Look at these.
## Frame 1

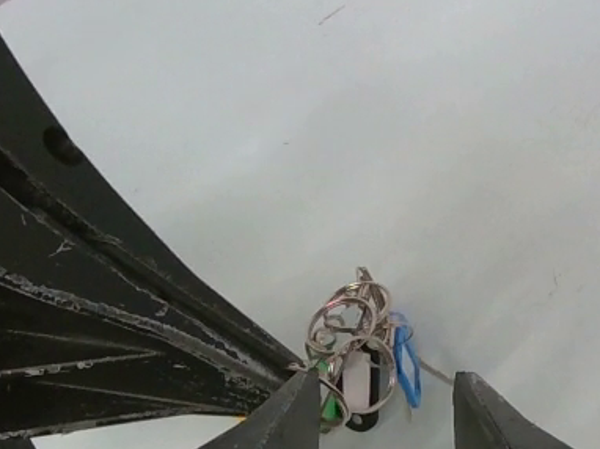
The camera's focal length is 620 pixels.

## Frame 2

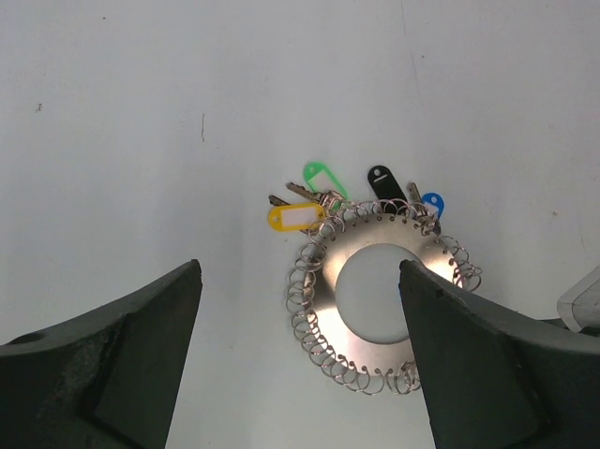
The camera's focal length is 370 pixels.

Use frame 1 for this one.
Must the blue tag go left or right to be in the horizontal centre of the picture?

left

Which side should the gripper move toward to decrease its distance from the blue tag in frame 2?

right

